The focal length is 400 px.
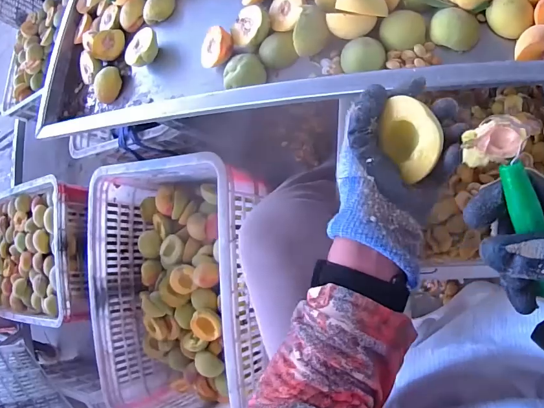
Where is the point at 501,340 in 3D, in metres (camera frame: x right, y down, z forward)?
(0.256, 0.167, 0.385)

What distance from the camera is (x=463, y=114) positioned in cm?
60.4

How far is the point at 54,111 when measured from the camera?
0.701m

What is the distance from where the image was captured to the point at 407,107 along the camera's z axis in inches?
11.21

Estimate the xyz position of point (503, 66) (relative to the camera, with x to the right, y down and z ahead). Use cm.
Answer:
(21.9, -13.2, 31.9)

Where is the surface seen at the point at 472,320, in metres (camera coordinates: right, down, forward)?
(0.241, 0.151, 0.433)

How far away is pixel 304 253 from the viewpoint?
409 mm

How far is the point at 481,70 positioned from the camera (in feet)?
1.083

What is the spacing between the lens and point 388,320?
0.879 ft

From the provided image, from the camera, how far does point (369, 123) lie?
0.294 meters

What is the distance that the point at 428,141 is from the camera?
0.274 metres

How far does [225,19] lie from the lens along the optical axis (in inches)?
22.00
